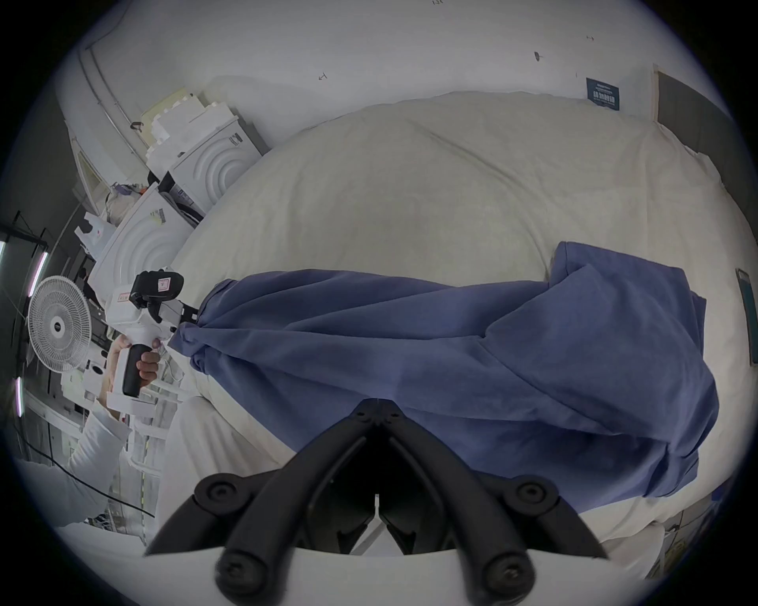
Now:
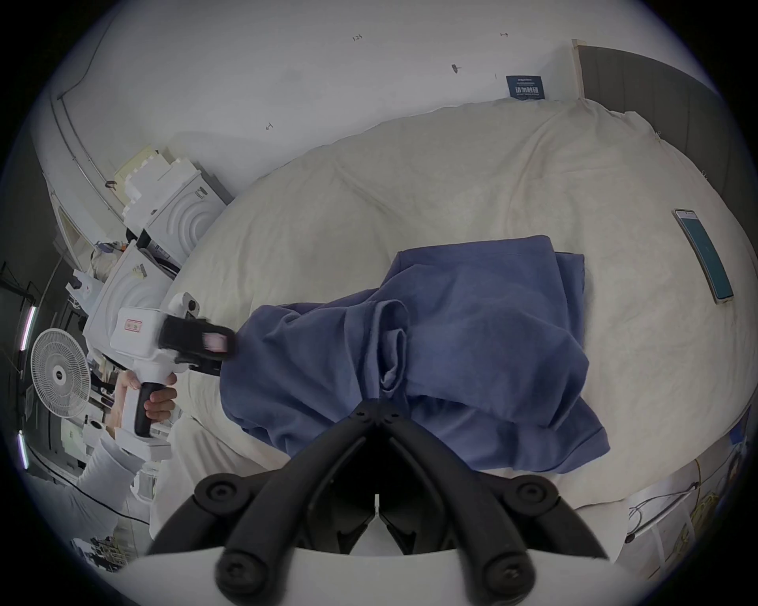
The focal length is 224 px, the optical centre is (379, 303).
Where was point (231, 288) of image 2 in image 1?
[277, 242]
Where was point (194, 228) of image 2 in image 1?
[224, 175]
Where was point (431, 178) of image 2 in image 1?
[552, 162]
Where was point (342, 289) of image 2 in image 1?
[476, 271]
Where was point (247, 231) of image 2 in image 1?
[296, 179]
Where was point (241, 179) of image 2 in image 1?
[281, 130]
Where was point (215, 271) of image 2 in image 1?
[250, 220]
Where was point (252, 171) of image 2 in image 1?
[296, 123]
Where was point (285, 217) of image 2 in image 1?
[353, 167]
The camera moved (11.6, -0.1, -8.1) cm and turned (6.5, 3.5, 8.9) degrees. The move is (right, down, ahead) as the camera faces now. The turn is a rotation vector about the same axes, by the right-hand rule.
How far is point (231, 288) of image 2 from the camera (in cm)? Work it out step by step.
In image 1: (277, 242)
Lens distortion: too large to triangulate
Estimated depth ≈ 41.1 cm
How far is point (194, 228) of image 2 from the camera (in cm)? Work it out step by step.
In image 1: (224, 175)
Lens distortion: too large to triangulate
Estimated depth ≈ 102.0 cm
